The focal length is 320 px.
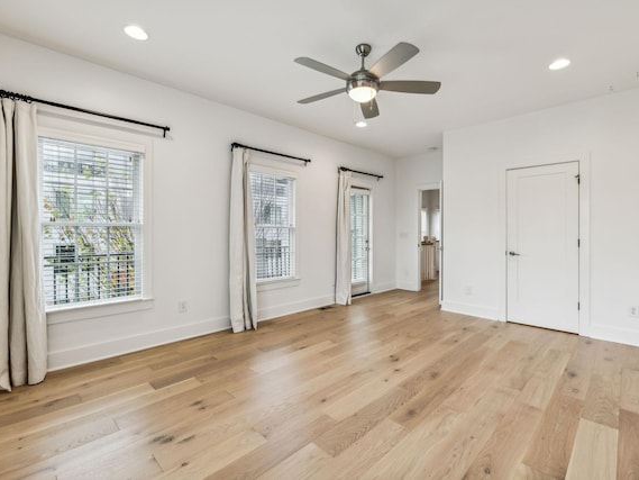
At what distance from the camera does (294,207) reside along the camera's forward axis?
4.86 m

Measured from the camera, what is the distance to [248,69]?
3155 millimetres

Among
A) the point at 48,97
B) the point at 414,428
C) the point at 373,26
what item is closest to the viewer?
the point at 414,428

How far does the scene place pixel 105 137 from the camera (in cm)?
317

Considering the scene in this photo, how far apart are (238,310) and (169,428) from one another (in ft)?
6.49

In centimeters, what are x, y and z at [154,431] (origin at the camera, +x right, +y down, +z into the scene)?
(-101, 118, 202)

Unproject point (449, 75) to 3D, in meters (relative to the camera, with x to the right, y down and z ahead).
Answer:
(1.30, -1.63, 3.13)

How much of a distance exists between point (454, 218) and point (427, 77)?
2.32 m

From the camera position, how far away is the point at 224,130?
4.05 m

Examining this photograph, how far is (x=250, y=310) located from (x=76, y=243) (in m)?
1.94

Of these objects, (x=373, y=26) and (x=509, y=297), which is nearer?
(x=373, y=26)

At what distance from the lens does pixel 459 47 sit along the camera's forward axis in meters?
2.65

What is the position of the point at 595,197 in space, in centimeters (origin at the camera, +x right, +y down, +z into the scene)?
(319, -49, 354)

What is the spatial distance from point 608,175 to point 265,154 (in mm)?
4124

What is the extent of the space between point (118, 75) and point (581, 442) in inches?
186

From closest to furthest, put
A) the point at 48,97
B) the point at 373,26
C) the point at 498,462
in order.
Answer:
1. the point at 498,462
2. the point at 373,26
3. the point at 48,97

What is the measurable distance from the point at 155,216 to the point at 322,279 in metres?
2.68

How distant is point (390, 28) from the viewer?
2393mm

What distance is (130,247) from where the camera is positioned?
3.40m

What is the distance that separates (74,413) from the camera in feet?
7.41

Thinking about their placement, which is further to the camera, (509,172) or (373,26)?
(509,172)

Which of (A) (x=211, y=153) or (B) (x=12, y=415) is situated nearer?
(B) (x=12, y=415)

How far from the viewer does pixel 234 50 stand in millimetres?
2829
